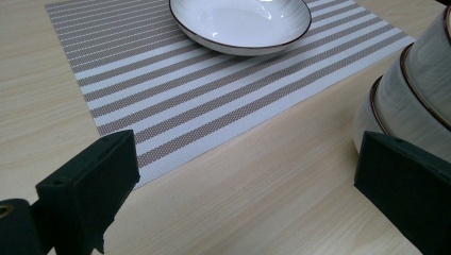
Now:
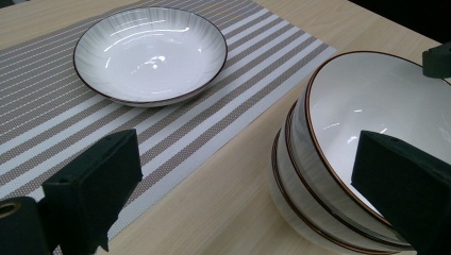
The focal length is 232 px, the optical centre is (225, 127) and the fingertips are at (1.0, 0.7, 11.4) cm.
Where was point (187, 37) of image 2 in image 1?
[268, 6]
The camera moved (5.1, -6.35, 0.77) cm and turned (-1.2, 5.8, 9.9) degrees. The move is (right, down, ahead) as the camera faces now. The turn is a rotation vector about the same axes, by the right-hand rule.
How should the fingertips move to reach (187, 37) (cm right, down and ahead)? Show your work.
Match in image 1: (268, 6)
Lens distortion: small
Without the rotation = (268, 6) rotated by (1.2, -5.8, -9.9) degrees = (223, -3)
Parallax in y = -3 - 37 = -40 px
Pixels from centre = -3 - 127 = -130 px
Depth = (focal length * move down - pixels from centre * move ahead) / parallax = (232 * (-6.35) - (-130) * 0.77) / (-40) = (-1473.2 - (-100.1)) / (-40) = -1373.1 / (-40) = 34.3 cm
Right of the camera = (x - centre x) * depth / focal length = (187 - 225) * 34.3 / 232 = -5.6 cm
Down from the camera = (y - centre y) * depth / focal length = (37 - 127) * 34.3 / 232 = -13.3 cm
Offset = (right, down, depth) - fingertips = (-5.6, -13.3, 34.3) - (1.0, 0.7, 11.4) = (-6.6, -14.0, 22.9) cm
Between the fingers? no
